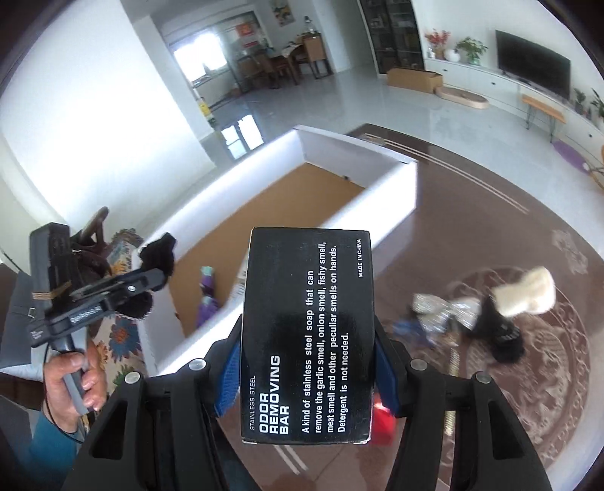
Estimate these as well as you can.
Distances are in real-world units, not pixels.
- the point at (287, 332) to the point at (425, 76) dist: 2.915 metres
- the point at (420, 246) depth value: 0.339 metres
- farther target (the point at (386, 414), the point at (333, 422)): the point at (386, 414)
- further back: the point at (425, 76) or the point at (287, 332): the point at (425, 76)
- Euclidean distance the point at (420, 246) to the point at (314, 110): 2.564 metres
